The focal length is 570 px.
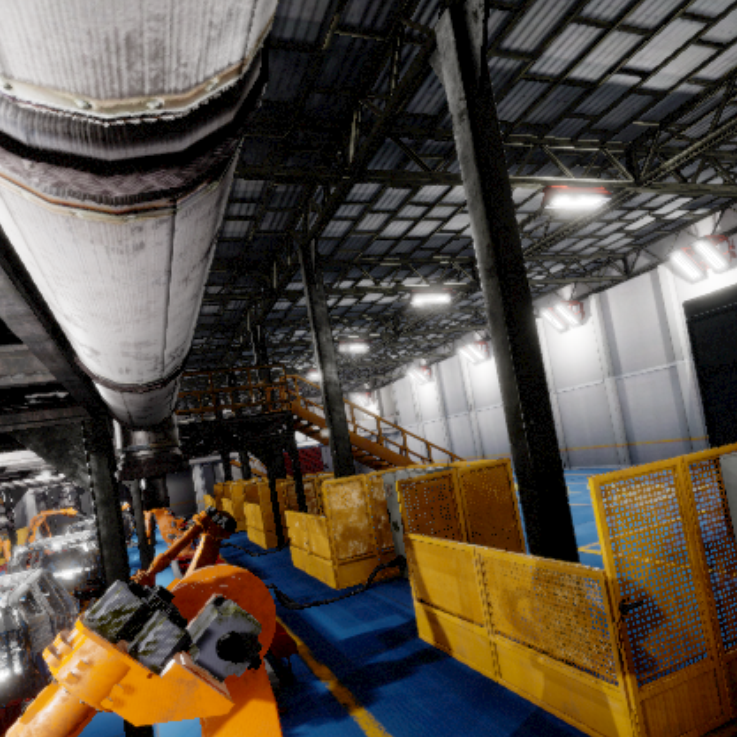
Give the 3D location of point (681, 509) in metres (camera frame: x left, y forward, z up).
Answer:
(-2.70, 4.66, -1.23)

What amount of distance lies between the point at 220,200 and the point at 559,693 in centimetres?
544

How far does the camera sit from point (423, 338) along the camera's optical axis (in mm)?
36259

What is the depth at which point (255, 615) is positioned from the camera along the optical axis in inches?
77.6

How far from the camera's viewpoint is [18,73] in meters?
0.67

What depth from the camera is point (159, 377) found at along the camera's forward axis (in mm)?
2578

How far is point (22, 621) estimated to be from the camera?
236 inches

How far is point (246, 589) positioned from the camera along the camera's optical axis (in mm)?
1987

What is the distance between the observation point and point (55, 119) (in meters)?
0.78

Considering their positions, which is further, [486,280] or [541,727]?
[486,280]

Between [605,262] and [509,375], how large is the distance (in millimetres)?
19359

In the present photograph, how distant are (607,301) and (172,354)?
84.8 ft

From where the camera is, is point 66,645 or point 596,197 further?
point 596,197

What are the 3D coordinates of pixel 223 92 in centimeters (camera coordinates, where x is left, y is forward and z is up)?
(21, 87, 39)

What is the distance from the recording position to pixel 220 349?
25060 mm

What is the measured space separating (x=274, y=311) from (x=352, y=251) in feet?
22.2

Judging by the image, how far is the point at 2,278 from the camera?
1.62 m

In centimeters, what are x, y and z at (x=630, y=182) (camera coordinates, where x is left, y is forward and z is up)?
(-649, 1413, 452)

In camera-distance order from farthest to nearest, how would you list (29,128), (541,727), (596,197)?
(596,197) → (541,727) → (29,128)

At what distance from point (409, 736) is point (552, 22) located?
10.6 meters

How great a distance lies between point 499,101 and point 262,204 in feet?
19.8

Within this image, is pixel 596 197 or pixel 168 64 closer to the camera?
pixel 168 64

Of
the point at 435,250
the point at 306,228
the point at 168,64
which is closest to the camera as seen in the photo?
the point at 168,64
